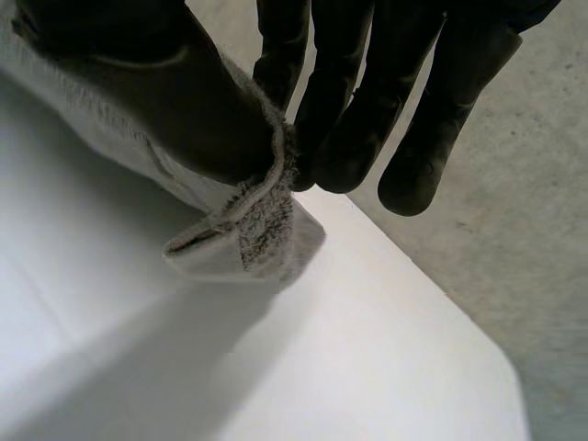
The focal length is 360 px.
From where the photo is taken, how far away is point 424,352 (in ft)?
1.649

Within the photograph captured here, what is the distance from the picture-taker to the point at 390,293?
55.2cm

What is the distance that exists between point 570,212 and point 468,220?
14.2 cm

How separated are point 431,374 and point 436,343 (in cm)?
6.5

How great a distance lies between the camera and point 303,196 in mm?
593

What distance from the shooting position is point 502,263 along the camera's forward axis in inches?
23.82

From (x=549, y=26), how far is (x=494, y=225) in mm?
299

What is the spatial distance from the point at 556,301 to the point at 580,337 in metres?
0.068

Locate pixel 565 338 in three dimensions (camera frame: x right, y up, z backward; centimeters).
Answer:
(45.2, -19.9, -58.9)

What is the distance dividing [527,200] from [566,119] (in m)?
0.127

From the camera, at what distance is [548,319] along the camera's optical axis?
0.594 metres

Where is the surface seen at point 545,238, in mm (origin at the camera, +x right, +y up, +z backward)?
(404, -33, -569)

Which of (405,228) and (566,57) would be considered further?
(405,228)

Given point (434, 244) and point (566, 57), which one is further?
point (434, 244)

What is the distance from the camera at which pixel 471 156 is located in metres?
0.587

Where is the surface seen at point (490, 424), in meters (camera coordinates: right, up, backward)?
(0.271, -0.281, -0.487)

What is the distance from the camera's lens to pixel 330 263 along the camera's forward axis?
52.2cm

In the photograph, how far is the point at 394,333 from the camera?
0.494m

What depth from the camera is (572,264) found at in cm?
56.1

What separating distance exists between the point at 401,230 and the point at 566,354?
33.2 centimetres
